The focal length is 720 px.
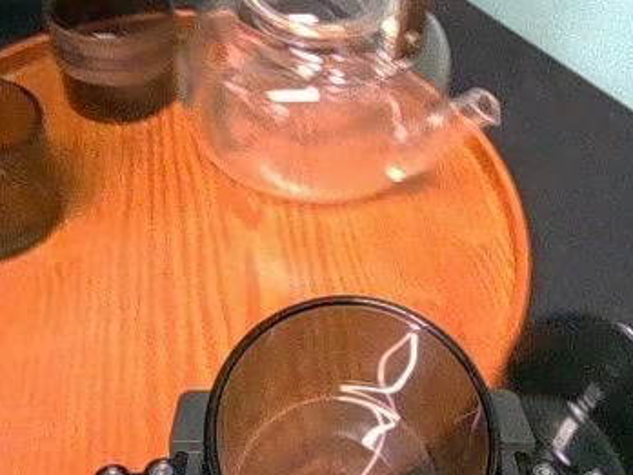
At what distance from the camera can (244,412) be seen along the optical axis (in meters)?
0.190

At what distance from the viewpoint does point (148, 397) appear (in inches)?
11.59

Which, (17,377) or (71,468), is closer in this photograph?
(71,468)

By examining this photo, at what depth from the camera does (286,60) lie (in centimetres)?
33.1

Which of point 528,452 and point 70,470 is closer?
point 528,452

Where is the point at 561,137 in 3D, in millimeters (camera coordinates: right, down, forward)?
(149, -61, 433)

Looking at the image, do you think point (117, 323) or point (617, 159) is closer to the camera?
point (117, 323)

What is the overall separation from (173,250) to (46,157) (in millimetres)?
73

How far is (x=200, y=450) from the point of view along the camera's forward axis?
0.168m

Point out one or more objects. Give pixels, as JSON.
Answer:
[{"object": "dark glass", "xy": [353, 428]}]

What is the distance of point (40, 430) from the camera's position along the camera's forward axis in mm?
281

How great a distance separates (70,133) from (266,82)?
134 millimetres

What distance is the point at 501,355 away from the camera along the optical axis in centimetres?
31.5

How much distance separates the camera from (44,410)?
28.7 cm

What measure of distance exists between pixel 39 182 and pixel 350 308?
0.192 m

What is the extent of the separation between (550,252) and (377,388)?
0.197 meters

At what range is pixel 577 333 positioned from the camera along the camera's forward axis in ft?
0.913

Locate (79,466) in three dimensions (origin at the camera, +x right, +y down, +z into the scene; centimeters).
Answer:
(-8.9, 8.6, 27.3)
